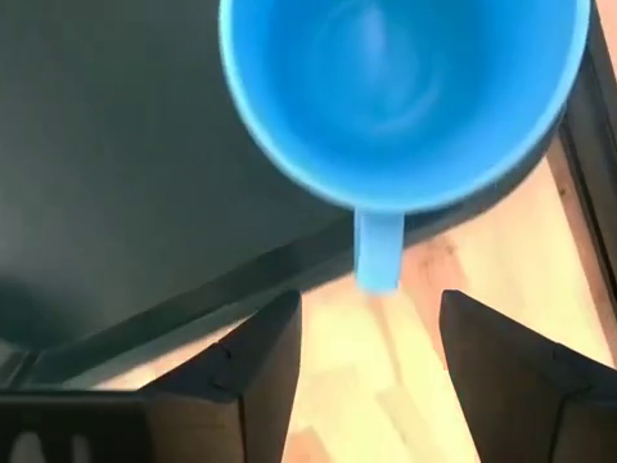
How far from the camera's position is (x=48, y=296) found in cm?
22.7

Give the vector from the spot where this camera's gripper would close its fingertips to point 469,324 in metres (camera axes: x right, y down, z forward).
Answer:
(0.017, 0.000, -0.024)

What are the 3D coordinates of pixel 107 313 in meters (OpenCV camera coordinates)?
(-0.107, 0.043, 0.227)

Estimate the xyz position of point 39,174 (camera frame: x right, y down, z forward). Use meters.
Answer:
(-0.129, -0.028, 0.207)

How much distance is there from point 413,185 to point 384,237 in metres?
0.02

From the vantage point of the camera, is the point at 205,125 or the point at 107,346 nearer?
the point at 205,125

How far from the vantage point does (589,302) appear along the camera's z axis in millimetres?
202

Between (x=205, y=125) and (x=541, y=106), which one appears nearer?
(x=541, y=106)

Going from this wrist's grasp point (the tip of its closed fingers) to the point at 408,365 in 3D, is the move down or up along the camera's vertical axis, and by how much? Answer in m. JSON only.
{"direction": "down", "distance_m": 0.054}

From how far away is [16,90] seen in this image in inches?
7.74

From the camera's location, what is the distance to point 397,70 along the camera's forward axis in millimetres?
173

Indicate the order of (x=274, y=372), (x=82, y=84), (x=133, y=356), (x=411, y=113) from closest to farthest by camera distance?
1. (x=274, y=372)
2. (x=411, y=113)
3. (x=82, y=84)
4. (x=133, y=356)

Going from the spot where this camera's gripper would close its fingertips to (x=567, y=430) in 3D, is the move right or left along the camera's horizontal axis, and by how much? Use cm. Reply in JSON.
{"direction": "right", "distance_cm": 1.9}

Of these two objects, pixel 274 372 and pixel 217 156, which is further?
pixel 217 156

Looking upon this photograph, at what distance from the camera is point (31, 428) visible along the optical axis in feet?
0.12

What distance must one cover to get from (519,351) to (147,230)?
18.5cm

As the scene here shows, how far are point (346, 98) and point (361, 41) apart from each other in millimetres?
23

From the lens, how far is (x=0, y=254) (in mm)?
222

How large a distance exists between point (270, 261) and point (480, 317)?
137 millimetres

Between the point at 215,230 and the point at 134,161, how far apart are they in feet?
0.16

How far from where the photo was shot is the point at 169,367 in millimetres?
237

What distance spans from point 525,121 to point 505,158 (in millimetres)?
11

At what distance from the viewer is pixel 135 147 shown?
7.86 inches

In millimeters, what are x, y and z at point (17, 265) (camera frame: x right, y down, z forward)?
(-150, 18, 223)

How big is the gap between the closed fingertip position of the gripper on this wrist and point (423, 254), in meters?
0.10

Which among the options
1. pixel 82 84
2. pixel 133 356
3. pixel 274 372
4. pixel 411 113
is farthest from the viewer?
pixel 133 356

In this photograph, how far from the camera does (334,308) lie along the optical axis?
21.8cm
